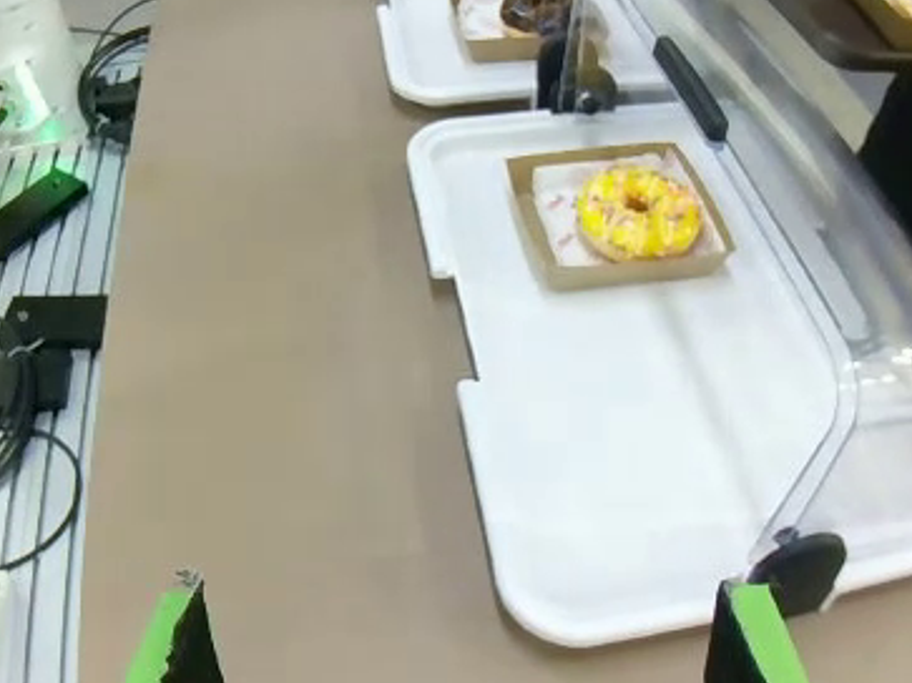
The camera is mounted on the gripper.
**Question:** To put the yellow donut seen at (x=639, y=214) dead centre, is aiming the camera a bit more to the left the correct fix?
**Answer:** no

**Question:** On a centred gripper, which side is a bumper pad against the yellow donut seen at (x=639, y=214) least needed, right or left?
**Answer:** left

